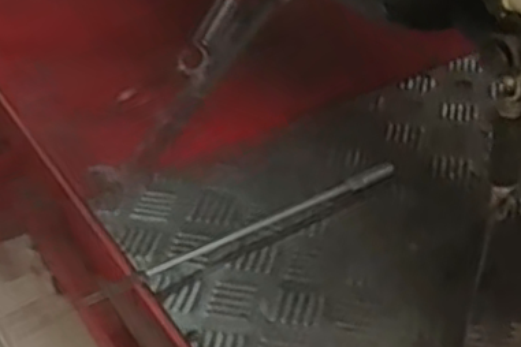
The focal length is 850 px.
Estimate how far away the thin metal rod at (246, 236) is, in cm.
72.0
